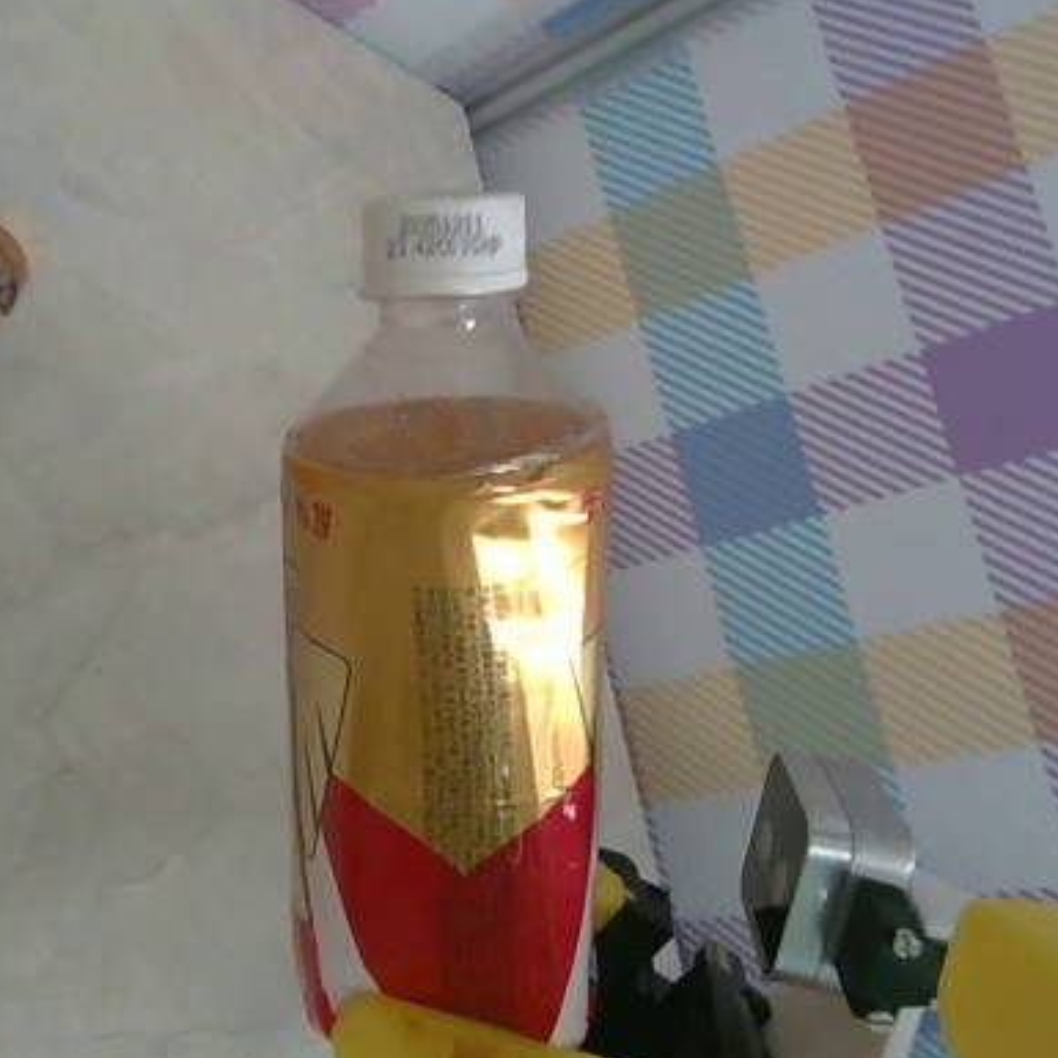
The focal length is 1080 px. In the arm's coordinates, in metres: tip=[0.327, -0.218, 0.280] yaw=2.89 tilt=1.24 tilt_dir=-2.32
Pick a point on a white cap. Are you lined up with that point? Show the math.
White cap: at (446, 248)
Where the gripper would land if lowered vertically: left of the picture
Gap right in the picture ≈ 0.038 m
Gap up in the picture ≈ 0.123 m
Picture right, in the arm's axes = (cos(yaw), sin(yaw)) = (cos(2.89), sin(2.89)) = (-0.969, 0.249)
Picture up, in the arm's axes = (-sin(yaw), cos(yaw)) = (-0.249, -0.969)
Move = gap right · picture right + gap up · picture up = 0.038 · (-0.969, 0.249) + 0.123 · (-0.249, -0.969) = (-0.067, -0.110) m
New position = tip + move = (0.327, -0.218) + (-0.067, -0.110) = (0.260, -0.328) m
Length of the move = √((-0.067)² + (-0.110)²) = 0.129 m
Lined up (within 0.02 m)? 0.129 ≥ 0.02, so no
